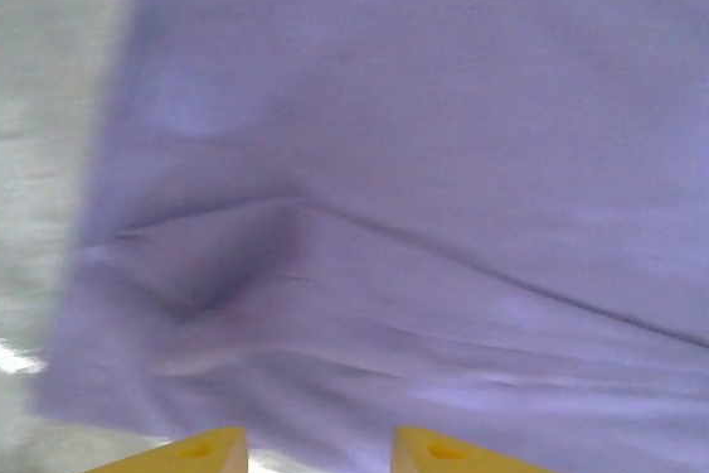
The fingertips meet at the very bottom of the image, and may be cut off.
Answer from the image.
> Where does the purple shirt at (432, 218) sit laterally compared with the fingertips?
right by 1.7in
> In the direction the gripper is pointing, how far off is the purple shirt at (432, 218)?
4.2in
